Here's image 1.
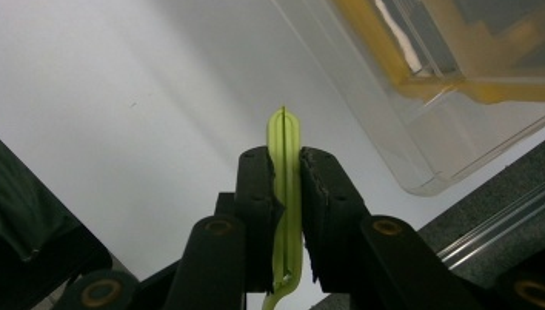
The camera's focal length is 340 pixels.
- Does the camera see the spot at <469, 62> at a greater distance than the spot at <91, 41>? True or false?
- false
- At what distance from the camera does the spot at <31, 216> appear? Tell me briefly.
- Approximately 38.5 centimetres.
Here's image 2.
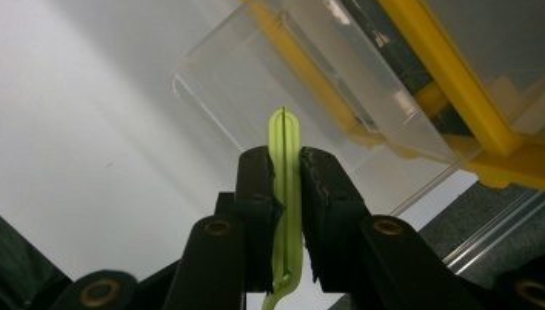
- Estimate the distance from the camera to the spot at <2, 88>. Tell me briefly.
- I'd say 31.6 centimetres.
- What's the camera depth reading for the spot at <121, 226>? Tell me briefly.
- It's roughly 34.5 centimetres from the lens.
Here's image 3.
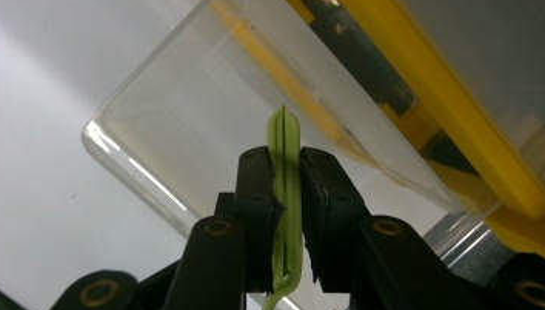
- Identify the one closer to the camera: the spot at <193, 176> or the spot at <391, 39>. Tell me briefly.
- The spot at <391, 39>.
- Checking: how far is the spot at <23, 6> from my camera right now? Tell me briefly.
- 26.7 centimetres, roughly.
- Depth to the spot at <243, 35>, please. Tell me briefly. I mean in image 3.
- 28.2 centimetres or so.
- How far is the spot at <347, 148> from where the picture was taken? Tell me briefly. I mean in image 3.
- That's 30.4 centimetres.
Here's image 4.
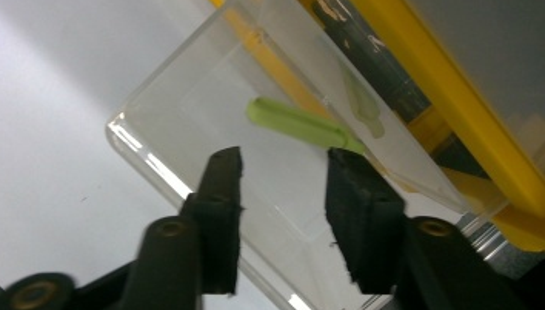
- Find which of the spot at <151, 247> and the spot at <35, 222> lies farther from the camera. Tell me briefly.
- Probably the spot at <35, 222>.
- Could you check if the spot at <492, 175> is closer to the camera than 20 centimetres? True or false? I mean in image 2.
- true
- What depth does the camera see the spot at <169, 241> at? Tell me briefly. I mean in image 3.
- That's 31.6 centimetres.
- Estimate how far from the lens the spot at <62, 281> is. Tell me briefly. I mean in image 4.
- I'd estimate 5.9 centimetres.
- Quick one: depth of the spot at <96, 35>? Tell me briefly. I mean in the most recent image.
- 28.7 centimetres or so.
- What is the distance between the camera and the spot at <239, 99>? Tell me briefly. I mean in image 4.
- Looks like 30.6 centimetres.
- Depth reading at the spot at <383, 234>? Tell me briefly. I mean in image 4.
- Looks like 8.2 centimetres.
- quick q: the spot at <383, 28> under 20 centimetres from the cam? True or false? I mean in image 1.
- false
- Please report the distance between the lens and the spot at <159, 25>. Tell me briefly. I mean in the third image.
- Approximately 28.2 centimetres.
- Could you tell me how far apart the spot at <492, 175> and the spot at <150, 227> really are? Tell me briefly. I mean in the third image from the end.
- About 30.8 centimetres.
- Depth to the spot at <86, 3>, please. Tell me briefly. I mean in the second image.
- Close to 31.3 centimetres.
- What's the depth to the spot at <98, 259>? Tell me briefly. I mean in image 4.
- 31.3 centimetres or so.
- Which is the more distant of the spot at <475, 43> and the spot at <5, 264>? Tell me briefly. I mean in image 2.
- The more distant is the spot at <5, 264>.
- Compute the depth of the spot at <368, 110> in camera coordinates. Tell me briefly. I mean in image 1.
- It's 32.6 centimetres away.
